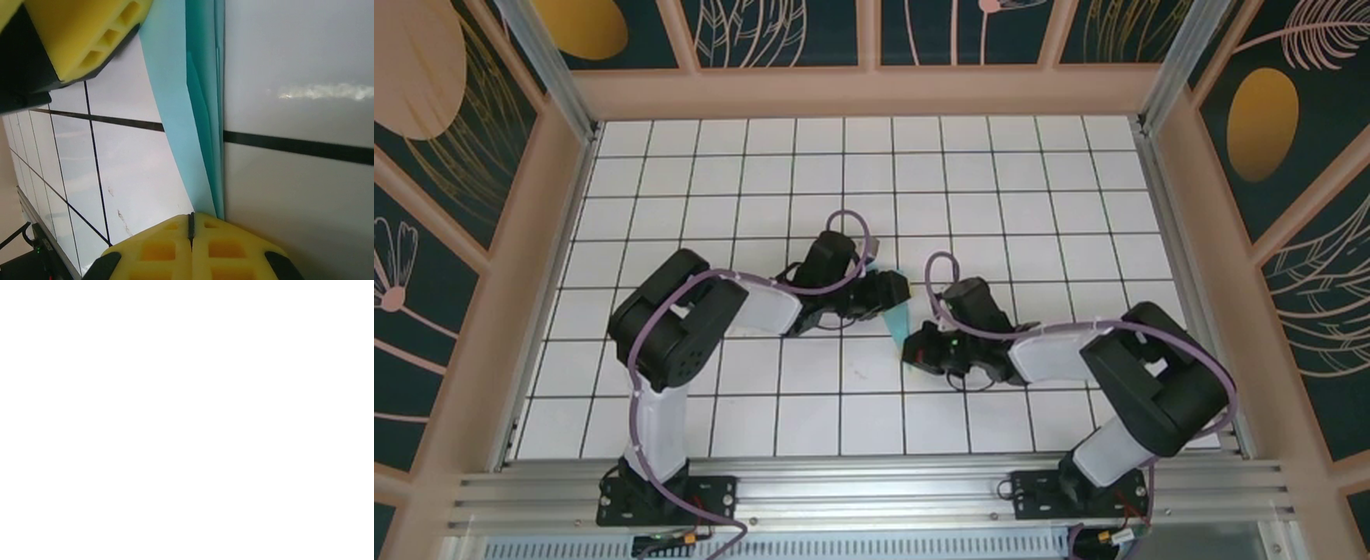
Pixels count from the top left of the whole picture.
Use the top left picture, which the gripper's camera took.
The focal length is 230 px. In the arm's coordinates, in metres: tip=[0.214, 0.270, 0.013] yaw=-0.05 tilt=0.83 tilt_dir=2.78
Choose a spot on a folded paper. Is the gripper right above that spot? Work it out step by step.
Folded paper: at (198, 87)
Going straight down, the gripper lands at: (200, 222)
Gap right in the picture ≈ 0.002 m
Gap up in the picture ≈ 0.054 m
Picture right, in the arm's axes = (cos(yaw), sin(yaw)) = (cos(-0.05), sin(-0.05)) = (0.999, -0.050)
Picture up, in the arm's axes = (-sin(yaw), cos(yaw)) = (0.050, 0.999)
Move = gap right × picture right + gap up × picture up = 0.002 × (0.999, -0.050) + 0.054 × (0.050, 0.999) = (0.005, 0.054) m
Goal = tip + move = (0.214, 0.270) + (0.005, 0.054) = (0.219, 0.324) m
Length of the move = √(0.005² + 0.054²) = 0.054 m
Lined up (within 0.02 m)? 0.054 ≥ 0.02, so no
